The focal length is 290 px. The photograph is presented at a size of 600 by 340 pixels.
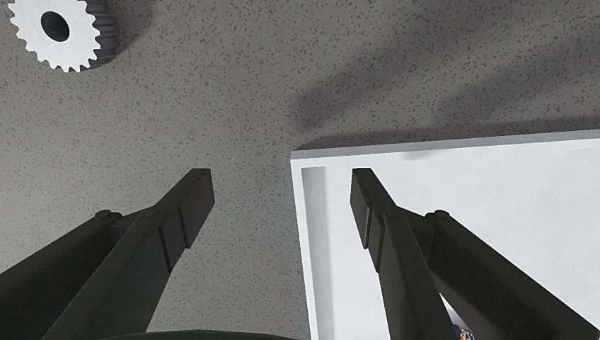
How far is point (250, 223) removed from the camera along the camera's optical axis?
19.0 cm

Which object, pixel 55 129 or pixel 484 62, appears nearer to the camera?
pixel 484 62

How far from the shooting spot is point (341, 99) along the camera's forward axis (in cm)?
15.1

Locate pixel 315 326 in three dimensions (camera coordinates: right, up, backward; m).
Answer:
(0.012, -0.117, -0.218)

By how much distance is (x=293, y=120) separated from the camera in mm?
157

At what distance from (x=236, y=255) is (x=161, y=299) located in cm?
8.0

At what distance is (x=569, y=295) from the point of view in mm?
206

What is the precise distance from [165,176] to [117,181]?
3.1 cm

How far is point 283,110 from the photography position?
0.154 m

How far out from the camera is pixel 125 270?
73mm

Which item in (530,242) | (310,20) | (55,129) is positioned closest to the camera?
(310,20)

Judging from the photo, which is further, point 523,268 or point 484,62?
point 523,268

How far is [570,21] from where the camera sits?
0.131 m

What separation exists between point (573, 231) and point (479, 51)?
13.4 cm

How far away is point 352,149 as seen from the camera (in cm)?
16.0

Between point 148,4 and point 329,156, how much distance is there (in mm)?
111

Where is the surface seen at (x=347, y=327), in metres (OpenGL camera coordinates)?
(0.038, -0.125, -0.231)
